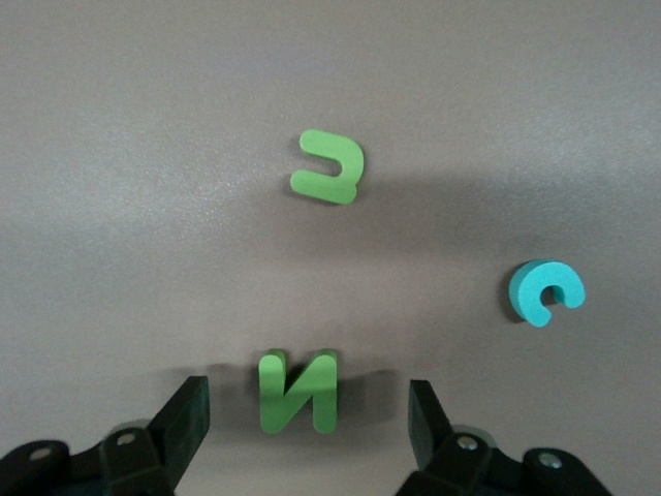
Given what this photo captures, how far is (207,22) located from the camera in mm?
143

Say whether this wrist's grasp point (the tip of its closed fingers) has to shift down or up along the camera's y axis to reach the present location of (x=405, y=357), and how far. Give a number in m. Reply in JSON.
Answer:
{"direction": "up", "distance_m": 0.021}

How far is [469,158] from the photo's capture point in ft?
0.492

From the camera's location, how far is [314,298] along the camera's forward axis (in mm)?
156

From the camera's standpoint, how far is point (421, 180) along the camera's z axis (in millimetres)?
151

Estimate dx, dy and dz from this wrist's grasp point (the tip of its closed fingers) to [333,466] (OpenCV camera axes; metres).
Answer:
(0.010, 0.026, 0.000)

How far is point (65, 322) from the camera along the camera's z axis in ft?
0.512

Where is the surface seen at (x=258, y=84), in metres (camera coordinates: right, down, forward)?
(-0.028, -0.062, 0.146)

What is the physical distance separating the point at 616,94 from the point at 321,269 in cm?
12.8

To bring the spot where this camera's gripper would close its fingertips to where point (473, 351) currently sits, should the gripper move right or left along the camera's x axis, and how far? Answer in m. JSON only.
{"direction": "right", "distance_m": 0.066}

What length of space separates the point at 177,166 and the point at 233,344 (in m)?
0.072

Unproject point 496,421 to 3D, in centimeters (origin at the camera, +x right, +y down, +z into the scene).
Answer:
(6.6, 6.9, 16.3)

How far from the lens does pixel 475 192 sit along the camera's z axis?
0.152m

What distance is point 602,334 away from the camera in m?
0.159

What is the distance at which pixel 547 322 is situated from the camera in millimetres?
158

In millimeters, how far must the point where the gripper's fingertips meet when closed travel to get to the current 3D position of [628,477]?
137

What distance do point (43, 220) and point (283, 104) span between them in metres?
0.101

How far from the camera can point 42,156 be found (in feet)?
0.487

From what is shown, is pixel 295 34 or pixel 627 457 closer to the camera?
pixel 295 34

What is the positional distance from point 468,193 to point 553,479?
96mm

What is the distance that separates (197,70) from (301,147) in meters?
0.047

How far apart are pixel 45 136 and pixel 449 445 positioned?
6.81 inches

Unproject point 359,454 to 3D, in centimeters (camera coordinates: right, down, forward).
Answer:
(1.1, 8.3, 16.4)
